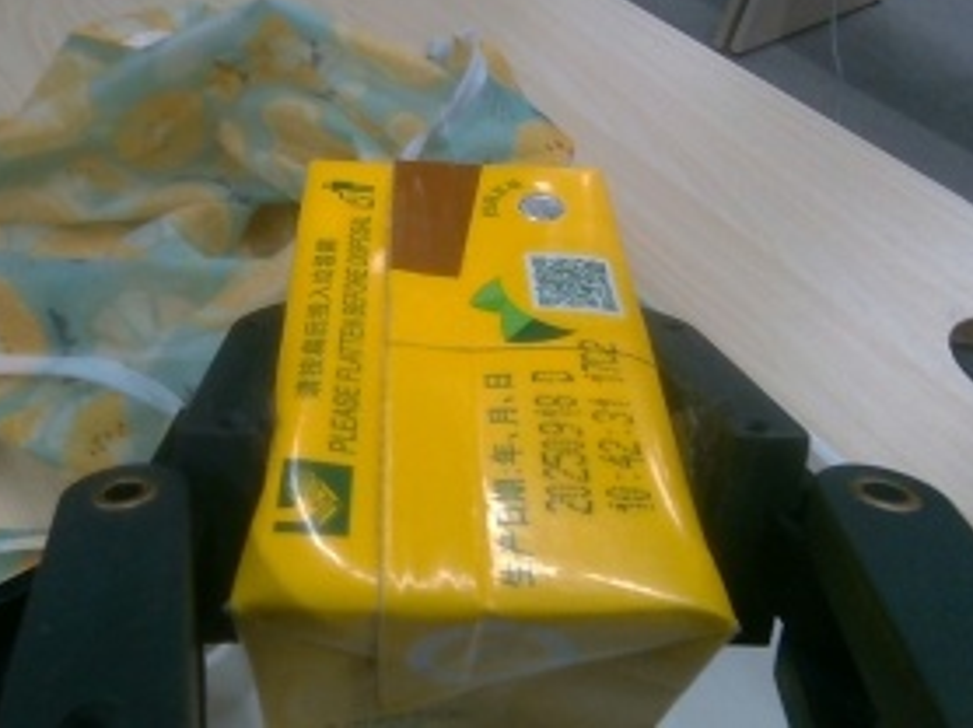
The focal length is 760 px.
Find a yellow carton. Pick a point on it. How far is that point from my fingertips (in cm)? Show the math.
Where the fingertips would meet: at (444, 351), depth ≈ 11.2 cm
Yellow carton: at (481, 579), depth ≈ 6.4 cm
Forward = object depth − fingertip depth = 6.4 − 11.2 = -4.8 cm
Right of the fingertips ≈ -0.1 cm
Down from the fingertips ≈ 1.6 cm
Straight-line distance = √(forward² + right² + down²) = √((-4.8)² + (-0.1)² + 1.6²) = 5.1 cm
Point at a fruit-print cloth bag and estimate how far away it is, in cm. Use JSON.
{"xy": [26, 257], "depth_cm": 25.0}
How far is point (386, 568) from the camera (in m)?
0.065
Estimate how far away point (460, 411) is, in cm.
7.5
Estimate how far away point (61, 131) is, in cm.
30.0
